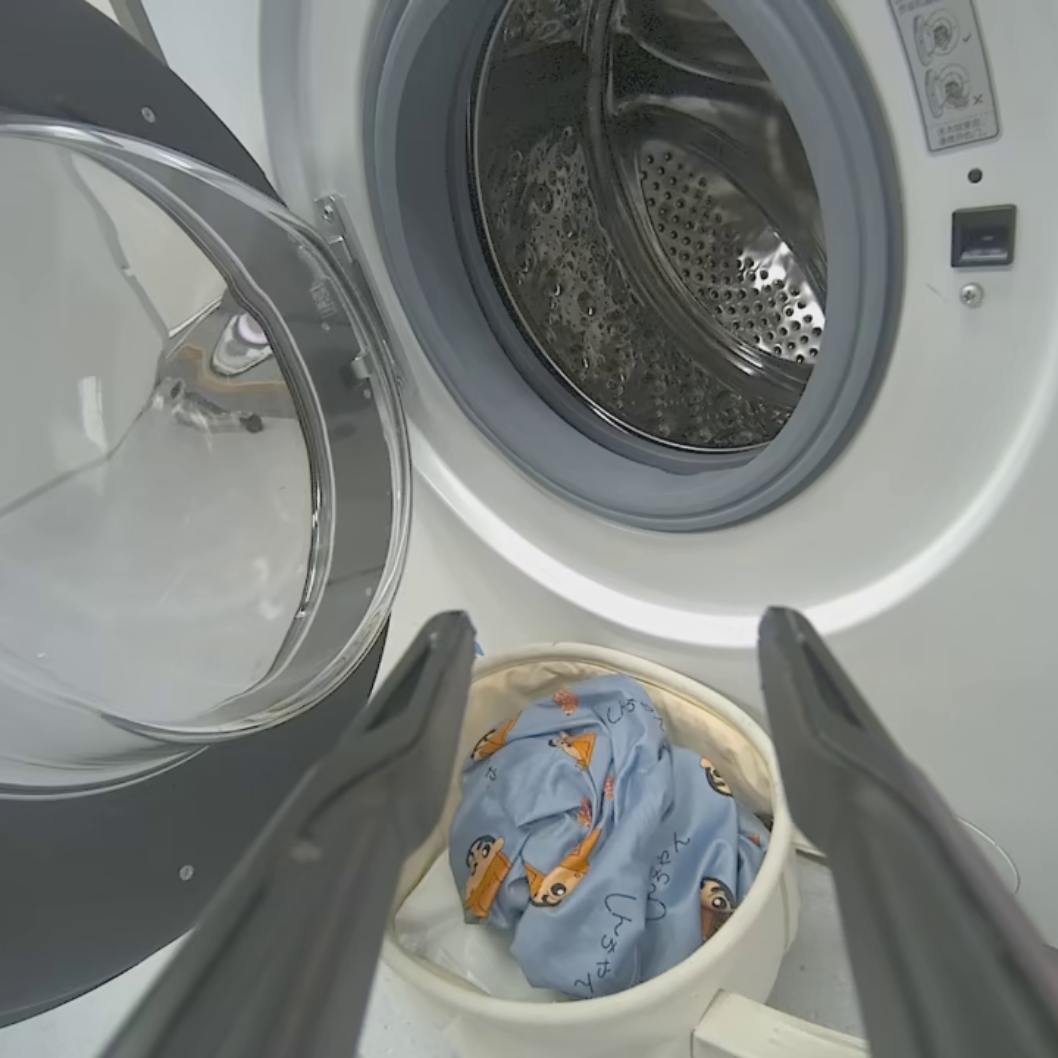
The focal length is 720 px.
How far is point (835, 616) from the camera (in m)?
0.380
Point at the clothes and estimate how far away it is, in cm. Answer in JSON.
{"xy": [604, 838], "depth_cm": 38.7}
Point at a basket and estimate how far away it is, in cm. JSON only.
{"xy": [589, 1014], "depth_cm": 30.4}
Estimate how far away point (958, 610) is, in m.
0.324
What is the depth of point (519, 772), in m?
0.422
